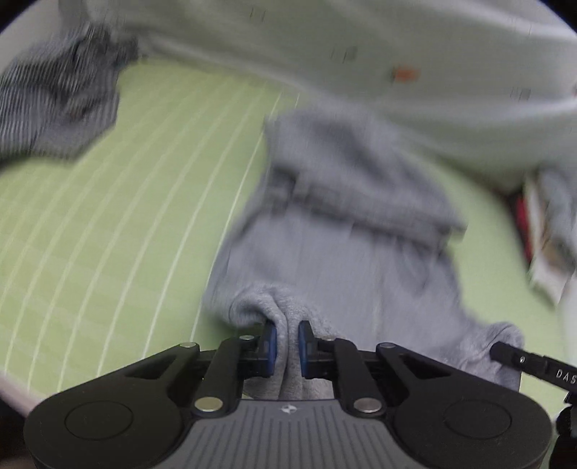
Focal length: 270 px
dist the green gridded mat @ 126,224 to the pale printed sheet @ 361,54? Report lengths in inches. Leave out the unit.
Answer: 19.9
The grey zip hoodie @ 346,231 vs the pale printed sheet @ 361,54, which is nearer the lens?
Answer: grey zip hoodie
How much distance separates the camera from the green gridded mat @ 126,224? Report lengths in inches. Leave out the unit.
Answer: 9.7
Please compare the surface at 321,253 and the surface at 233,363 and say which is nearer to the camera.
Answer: surface at 233,363
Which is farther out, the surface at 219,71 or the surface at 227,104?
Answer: surface at 219,71
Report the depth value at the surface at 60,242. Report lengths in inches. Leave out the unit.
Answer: 8.2
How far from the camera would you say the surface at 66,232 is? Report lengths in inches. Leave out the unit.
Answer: 8.5
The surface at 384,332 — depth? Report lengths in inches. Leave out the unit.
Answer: 10.9
